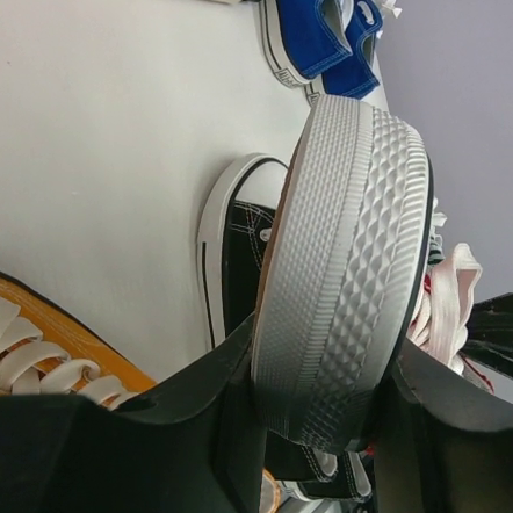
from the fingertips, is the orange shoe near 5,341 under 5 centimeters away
no

